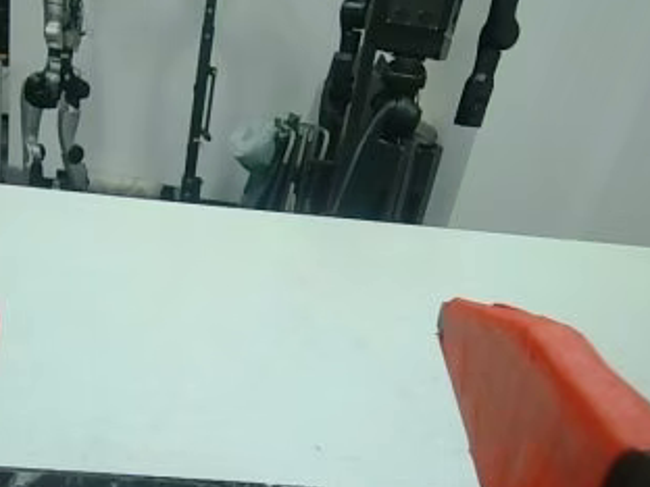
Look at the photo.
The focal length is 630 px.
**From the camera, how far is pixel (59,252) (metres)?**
around 0.401 m

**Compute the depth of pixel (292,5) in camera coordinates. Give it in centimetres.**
around 270.8 cm

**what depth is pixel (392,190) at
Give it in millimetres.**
around 1914 mm

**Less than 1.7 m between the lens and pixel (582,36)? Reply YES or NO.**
NO

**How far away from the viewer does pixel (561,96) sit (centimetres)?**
around 258.8 cm

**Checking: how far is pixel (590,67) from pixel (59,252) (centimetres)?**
around 251.1 cm

